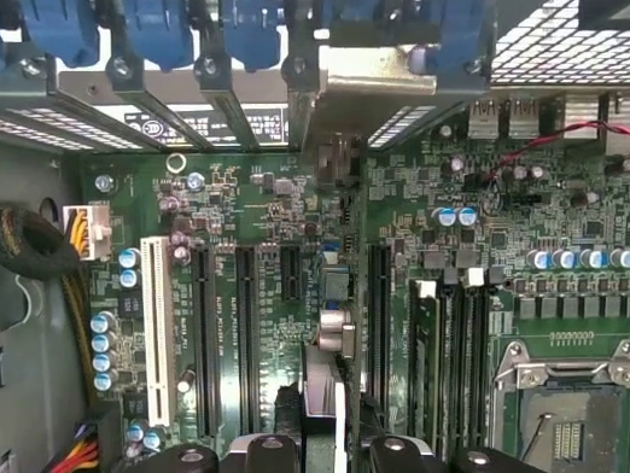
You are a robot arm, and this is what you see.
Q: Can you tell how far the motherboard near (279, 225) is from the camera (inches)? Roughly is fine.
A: 9 inches
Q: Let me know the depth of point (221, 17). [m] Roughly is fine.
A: 0.10 meters
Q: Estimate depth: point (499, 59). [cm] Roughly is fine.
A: 16 centimeters
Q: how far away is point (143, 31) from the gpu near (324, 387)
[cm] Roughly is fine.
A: 10 centimeters
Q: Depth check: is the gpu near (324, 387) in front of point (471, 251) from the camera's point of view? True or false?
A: True
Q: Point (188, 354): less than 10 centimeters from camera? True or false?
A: False
